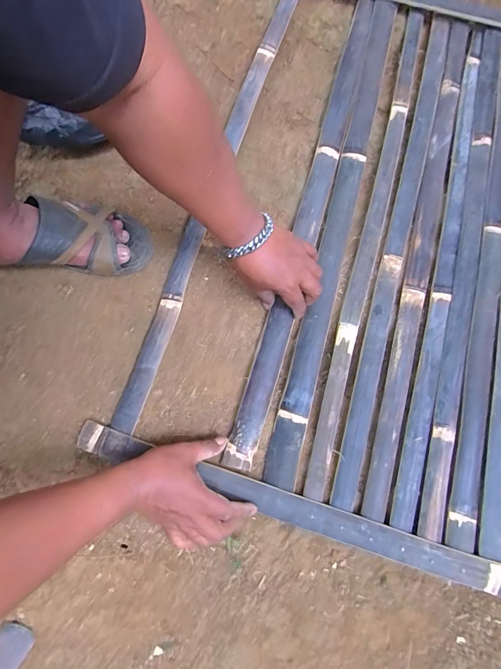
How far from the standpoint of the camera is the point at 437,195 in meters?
0.571

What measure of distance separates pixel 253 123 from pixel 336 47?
20.2 centimetres

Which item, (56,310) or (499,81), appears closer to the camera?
(56,310)

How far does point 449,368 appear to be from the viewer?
509 mm

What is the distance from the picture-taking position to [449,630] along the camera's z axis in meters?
0.469

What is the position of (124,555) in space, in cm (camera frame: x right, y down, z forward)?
(-16.7, 29.3, 49.0)

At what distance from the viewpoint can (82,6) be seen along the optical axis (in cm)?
19.8

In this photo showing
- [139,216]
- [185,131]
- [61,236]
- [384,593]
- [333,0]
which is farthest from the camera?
[333,0]

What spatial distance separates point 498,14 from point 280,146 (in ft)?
1.390

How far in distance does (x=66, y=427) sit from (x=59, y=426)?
0.011 metres

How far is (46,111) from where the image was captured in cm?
60.0

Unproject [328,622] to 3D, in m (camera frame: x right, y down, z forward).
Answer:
(0.098, 0.361, 0.462)

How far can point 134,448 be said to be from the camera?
48.9 centimetres

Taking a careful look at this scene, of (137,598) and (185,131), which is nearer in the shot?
(185,131)

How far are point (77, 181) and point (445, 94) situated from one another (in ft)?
2.043

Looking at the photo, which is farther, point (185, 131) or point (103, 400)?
point (103, 400)

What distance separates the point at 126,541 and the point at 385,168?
651mm

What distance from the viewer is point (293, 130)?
617 millimetres

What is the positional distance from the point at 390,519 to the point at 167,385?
1.125ft

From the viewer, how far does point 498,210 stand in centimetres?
55.4

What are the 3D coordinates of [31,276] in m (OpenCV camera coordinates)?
(-0.335, -0.089, 0.563)

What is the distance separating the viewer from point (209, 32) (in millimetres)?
660

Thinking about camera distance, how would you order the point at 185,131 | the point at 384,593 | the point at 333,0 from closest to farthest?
the point at 185,131, the point at 384,593, the point at 333,0
